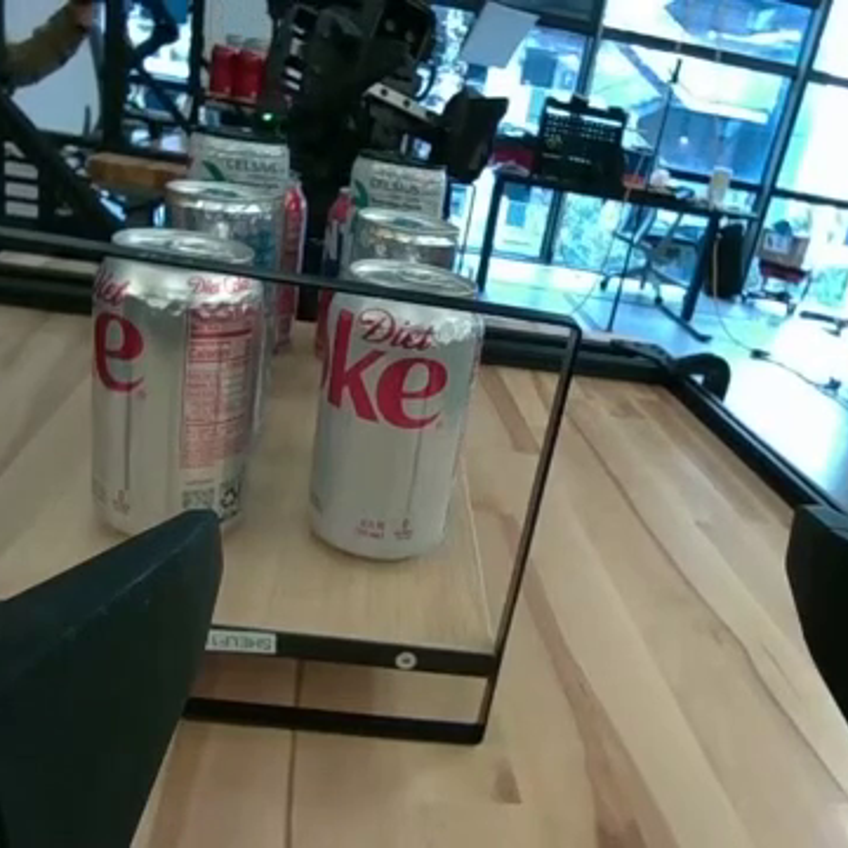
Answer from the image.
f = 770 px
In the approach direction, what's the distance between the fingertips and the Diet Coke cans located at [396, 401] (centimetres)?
19.8 cm

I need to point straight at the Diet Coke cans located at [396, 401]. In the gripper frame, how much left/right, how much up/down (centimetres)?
left 3.1 cm, down 4.4 cm

